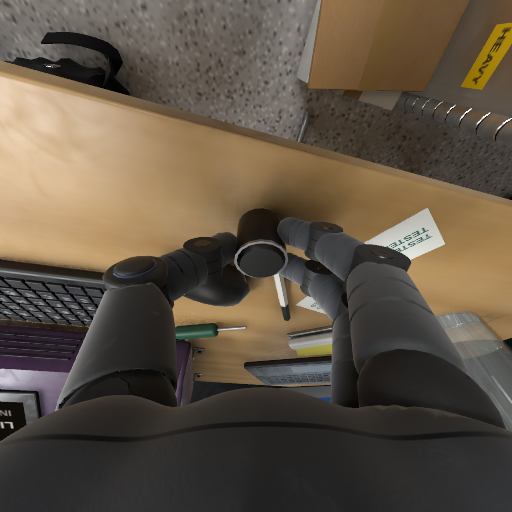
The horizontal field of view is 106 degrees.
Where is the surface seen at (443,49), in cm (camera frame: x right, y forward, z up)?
(43.0, 43.5, 47.3)

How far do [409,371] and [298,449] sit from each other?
32 mm

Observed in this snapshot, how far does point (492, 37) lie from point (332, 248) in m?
0.657

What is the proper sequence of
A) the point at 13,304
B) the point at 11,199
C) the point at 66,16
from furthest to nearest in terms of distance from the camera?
1. the point at 66,16
2. the point at 13,304
3. the point at 11,199

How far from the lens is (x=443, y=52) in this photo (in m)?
0.438

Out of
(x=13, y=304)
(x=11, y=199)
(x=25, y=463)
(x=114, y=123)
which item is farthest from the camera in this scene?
(x=13, y=304)

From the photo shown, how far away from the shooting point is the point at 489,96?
37.8 cm

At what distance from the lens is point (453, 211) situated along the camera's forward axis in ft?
0.535

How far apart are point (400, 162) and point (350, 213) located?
0.933 metres

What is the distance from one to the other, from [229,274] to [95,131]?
0.150 metres

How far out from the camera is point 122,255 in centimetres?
20.8

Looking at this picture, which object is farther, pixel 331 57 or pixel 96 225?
pixel 331 57

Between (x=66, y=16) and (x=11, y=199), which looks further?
(x=66, y=16)

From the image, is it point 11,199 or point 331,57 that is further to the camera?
point 331,57

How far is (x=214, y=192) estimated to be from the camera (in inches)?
6.02

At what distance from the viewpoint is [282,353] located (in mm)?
441

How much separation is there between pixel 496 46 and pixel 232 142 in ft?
2.069

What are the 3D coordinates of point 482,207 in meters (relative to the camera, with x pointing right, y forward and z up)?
(0.191, 0.160, 0.041)

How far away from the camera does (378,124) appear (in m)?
0.727

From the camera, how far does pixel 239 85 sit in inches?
25.64

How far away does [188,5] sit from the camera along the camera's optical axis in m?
0.532

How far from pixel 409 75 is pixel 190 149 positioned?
2.148ft

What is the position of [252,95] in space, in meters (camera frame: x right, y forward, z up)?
(-0.012, 0.670, 0.567)
